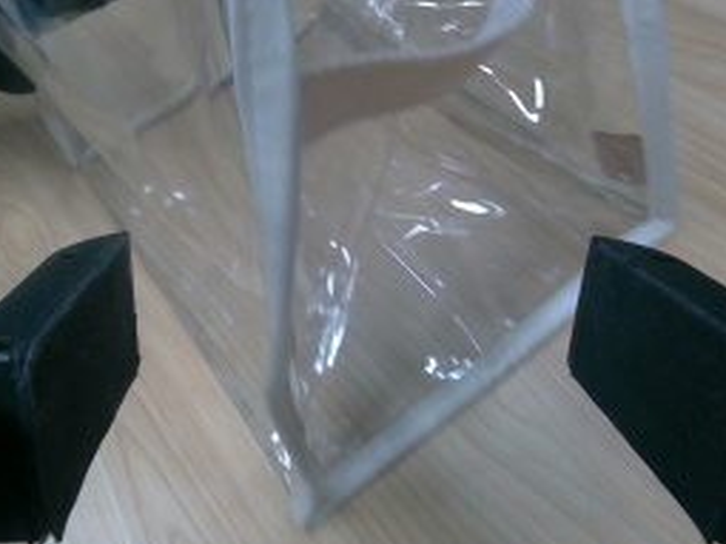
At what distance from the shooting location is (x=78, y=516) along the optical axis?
0.233 m

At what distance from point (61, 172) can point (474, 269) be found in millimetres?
243

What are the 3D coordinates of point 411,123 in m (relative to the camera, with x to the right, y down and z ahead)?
(0.026, -0.081, 0.341)

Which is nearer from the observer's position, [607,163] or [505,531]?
[505,531]

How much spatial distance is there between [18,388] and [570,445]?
0.709 feet

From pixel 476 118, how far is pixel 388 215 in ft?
0.270

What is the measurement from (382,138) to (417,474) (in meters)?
0.176

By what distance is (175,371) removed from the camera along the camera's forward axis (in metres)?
0.267

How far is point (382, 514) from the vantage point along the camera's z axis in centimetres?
22.9

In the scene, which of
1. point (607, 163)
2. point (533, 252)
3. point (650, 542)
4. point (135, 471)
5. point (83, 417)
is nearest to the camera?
point (83, 417)

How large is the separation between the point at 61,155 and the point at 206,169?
101 millimetres

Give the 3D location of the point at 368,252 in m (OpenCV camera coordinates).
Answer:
(0.002, -0.010, 0.295)

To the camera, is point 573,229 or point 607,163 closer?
point 573,229

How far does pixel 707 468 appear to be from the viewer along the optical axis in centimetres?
7.9

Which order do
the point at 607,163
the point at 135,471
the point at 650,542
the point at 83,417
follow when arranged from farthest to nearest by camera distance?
the point at 607,163 > the point at 135,471 > the point at 650,542 > the point at 83,417

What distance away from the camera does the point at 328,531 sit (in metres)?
0.226

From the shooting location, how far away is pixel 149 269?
300 millimetres

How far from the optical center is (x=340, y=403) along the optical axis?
0.254 m

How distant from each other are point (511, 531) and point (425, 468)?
1.37 inches

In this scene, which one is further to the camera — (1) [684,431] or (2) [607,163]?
(2) [607,163]

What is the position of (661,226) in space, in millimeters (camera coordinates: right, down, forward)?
(133, -21, 294)

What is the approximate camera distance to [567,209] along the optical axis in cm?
30.4

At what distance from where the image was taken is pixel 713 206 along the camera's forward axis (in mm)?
299
